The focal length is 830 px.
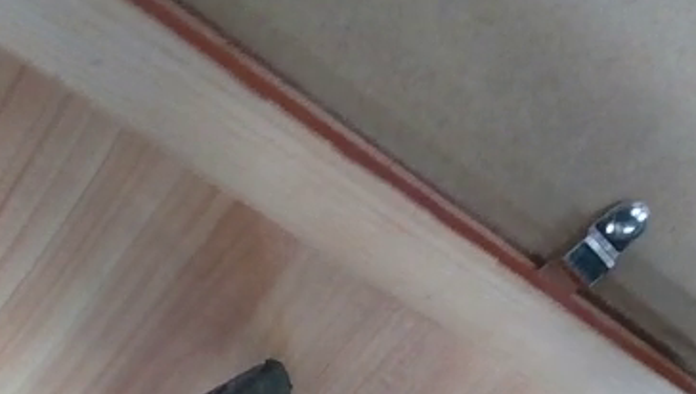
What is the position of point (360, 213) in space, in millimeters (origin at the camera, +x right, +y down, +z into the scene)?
(3, 3, 141)

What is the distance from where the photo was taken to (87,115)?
0.136 m

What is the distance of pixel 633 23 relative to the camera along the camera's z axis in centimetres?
12.5

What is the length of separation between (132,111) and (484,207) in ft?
0.185

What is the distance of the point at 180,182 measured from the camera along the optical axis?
0.140m

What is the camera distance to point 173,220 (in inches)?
5.63

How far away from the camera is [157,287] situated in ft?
0.488

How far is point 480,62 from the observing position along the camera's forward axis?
12.9 centimetres

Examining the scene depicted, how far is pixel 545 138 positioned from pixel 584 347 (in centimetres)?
4.3

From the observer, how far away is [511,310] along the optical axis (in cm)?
14.8

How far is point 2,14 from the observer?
12.8 centimetres

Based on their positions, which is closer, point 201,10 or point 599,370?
point 201,10

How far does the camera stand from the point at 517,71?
0.424 feet

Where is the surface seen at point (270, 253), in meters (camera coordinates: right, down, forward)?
(-0.012, 0.010, 0.145)

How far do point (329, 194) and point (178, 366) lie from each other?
4.4cm

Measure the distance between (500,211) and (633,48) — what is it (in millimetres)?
35

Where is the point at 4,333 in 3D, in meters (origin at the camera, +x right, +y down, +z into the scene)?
(-0.057, 0.024, 0.153)

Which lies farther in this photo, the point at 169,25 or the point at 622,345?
the point at 622,345
